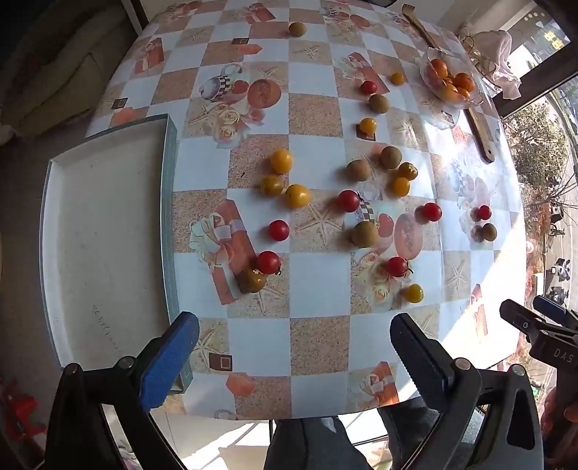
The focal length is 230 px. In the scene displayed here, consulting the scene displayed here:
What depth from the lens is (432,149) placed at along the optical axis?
0.856 feet

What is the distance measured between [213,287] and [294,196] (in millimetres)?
121

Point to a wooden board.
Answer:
(479, 137)

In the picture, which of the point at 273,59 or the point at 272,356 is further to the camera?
the point at 273,59

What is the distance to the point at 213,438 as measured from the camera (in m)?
0.665

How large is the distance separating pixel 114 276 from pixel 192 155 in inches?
6.50

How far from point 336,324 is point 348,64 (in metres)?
0.357

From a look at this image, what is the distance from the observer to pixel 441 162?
0.260 meters

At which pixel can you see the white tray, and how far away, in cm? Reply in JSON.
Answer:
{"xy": [105, 235], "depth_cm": 20.7}

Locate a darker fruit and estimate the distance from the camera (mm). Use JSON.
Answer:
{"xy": [253, 280], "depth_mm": 206}

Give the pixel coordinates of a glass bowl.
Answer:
(450,81)

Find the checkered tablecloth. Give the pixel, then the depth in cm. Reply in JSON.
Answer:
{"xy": [317, 105], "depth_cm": 25.4}

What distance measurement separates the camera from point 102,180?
8.45 inches

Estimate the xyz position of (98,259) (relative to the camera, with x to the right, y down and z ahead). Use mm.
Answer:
(-226, 25, 203)

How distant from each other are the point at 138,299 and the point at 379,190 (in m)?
0.296

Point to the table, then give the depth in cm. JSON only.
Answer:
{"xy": [321, 351], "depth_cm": 22.1}

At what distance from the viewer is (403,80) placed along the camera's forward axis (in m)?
0.260

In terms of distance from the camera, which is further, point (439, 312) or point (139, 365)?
point (439, 312)

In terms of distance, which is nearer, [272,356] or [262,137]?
[272,356]

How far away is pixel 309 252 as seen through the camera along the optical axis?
0.761 ft

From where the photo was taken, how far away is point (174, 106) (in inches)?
9.48

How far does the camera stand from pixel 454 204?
25.4 centimetres

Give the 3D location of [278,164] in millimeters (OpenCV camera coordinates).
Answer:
(-11, -71, 223)
